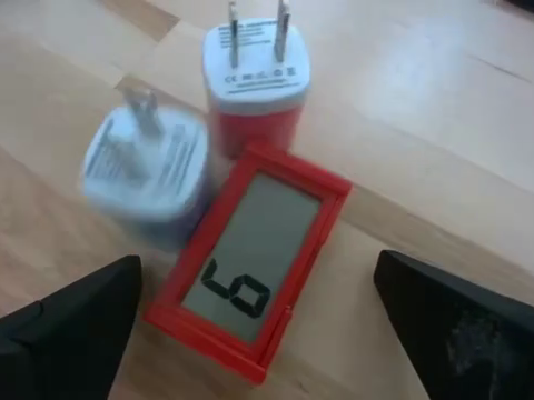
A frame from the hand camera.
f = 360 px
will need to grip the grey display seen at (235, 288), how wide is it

0.8 inches

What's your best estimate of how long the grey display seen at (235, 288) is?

1.7 inches or so.

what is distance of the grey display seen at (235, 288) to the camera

Somewhere near 3.8 inches.

